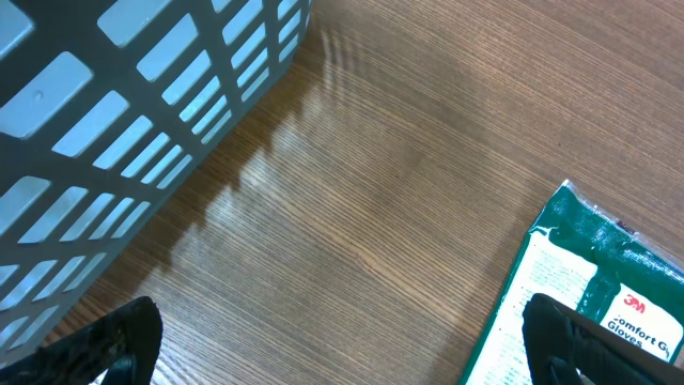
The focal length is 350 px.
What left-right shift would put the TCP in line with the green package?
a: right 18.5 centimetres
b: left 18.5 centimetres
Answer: a
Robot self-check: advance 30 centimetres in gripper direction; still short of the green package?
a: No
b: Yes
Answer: a
